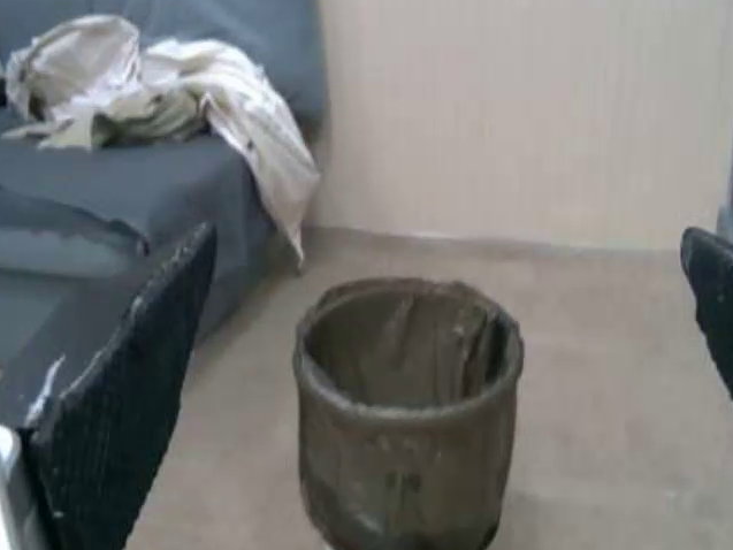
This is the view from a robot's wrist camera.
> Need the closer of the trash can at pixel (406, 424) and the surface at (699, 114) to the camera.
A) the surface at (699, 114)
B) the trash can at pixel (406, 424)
B) the trash can at pixel (406, 424)
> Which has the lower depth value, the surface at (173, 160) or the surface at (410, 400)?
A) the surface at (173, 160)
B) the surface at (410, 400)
B) the surface at (410, 400)
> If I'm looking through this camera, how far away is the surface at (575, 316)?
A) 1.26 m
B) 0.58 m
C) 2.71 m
A) 1.26 m
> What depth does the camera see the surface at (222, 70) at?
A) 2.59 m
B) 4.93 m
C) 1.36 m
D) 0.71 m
C) 1.36 m
